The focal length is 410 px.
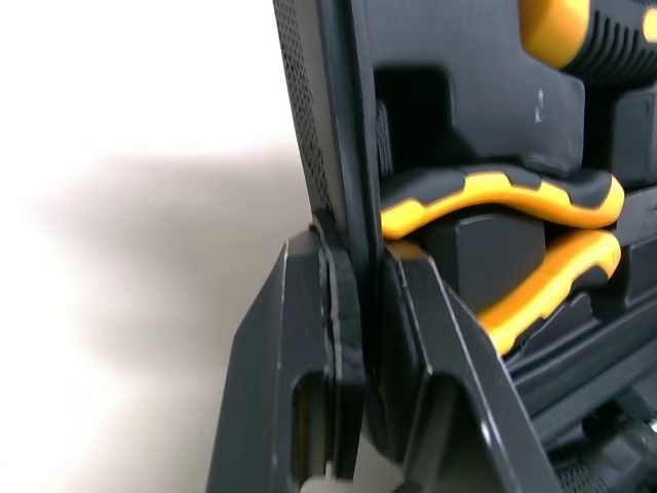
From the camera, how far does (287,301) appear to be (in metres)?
0.063

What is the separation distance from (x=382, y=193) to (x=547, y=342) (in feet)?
0.221

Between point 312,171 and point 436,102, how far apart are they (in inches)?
1.17

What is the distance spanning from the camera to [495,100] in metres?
0.089

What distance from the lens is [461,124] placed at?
84 mm

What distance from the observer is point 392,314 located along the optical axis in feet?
0.220

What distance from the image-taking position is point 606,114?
0.110m

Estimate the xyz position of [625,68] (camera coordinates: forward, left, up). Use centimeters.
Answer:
(10.4, -7.8, 4.6)

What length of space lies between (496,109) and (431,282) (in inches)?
1.81

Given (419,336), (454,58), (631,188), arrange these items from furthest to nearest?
(631,188) > (454,58) > (419,336)

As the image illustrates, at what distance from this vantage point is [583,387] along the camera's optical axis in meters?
0.119

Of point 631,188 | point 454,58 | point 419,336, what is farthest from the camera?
point 631,188

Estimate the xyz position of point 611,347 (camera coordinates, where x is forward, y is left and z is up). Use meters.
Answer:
(0.121, -0.086, -0.031)

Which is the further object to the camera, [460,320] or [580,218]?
[580,218]

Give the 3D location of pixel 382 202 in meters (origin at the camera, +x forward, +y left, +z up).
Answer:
(0.077, -0.010, 0.008)

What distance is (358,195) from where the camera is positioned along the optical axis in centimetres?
7.2

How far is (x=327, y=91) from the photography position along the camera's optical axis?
2.71 inches

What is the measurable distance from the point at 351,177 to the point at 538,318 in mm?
63

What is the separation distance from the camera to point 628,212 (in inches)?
4.43

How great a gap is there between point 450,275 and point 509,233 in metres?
0.019

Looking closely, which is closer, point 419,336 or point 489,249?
point 419,336

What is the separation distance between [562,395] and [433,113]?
3.57 inches

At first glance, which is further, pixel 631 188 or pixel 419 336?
pixel 631 188
